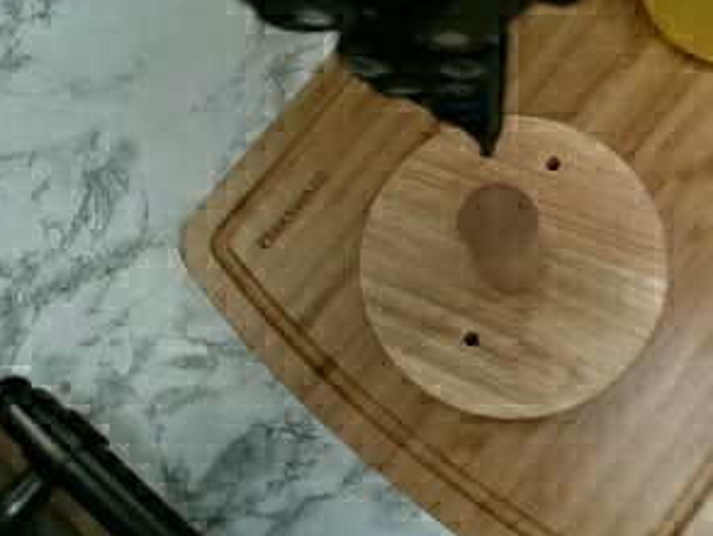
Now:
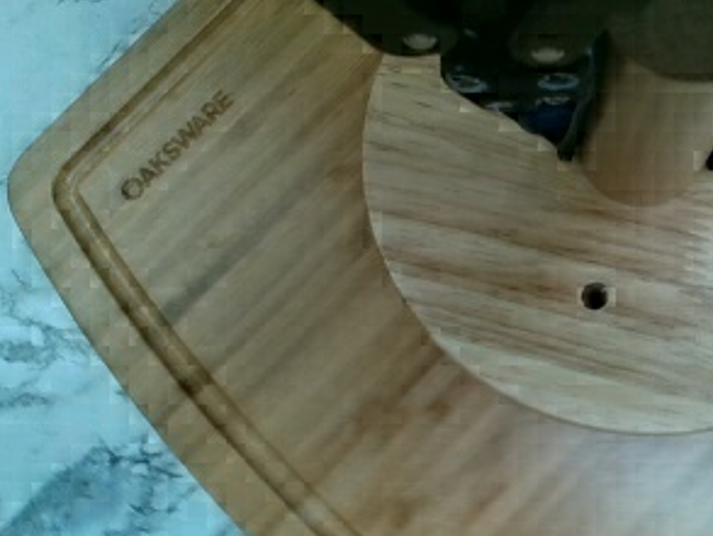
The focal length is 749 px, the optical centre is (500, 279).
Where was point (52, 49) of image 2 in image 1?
[191, 147]
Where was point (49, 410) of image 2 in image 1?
[217, 401]
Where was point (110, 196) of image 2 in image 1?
[252, 246]
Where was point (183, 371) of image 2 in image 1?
[316, 361]
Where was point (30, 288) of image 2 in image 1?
[193, 317]
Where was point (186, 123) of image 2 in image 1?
[299, 193]
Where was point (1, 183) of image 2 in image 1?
[165, 244]
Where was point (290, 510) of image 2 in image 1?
[400, 448]
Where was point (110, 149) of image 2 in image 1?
[249, 215]
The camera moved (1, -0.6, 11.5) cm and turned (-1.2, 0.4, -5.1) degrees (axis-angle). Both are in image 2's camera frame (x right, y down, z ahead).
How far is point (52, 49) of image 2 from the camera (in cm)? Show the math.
Match in image 1: (191, 147)
Lens distortion: small
Corrected for the turn = (191, 147) rotated by (1.2, -0.4, 5.1) degrees = (197, 103)
Shift in x = 197 - 52 = 145 px
Pixels from centre = 197 - 500 = -303 px
Depth = (focal length × move right - pixels from centre × move ahead) / shift = (749 × 1 - (-303) × 11.5) / 145 = (749 - (-3484.5)) / 145 = 4233.5 / 145 = 29.2 cm
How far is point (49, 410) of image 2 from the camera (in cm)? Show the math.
Match in image 1: (217, 401)
Lens distortion: small
Corrected for the turn = (217, 401) rotated by (1.2, -0.4, 5.1) degrees = (203, 359)
Shift in x = 203 - 49 = 154 px
Pixels from centre = 203 - 500 = -297 px
Depth = (focal length × move right - pixels from centre × move ahead) / shift = (749 × 1 - (-297) × 11.5) / 154 = (749 - (-3415.5)) / 154 = 4164.5 / 154 = 27.0 cm
